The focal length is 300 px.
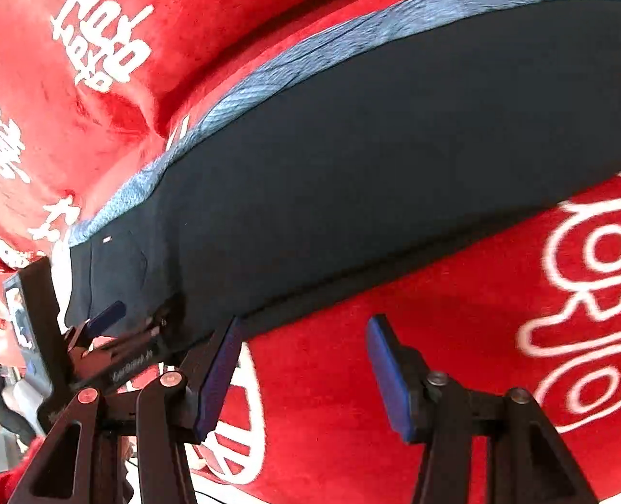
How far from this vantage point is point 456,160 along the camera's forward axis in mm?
135

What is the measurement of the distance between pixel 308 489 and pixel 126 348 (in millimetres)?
178

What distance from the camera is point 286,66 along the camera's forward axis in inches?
8.09

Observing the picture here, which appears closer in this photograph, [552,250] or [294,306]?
[552,250]

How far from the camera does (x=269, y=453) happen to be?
0.195 meters

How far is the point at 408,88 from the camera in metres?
0.150

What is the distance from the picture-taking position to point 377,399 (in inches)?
6.10

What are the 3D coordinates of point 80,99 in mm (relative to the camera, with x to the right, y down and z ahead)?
(-297, -197, 257)

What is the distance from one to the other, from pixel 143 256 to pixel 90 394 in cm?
25.8

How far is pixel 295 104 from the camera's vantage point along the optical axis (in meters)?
0.192

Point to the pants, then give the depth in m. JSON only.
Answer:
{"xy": [407, 150], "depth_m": 0.149}

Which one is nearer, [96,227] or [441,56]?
[441,56]

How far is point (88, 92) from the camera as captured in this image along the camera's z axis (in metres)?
0.252

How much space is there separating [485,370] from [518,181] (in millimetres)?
97

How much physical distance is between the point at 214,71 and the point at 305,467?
0.384 m

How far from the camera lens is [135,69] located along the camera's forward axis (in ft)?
0.697

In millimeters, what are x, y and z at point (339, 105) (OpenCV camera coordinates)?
(19, -93, 172)
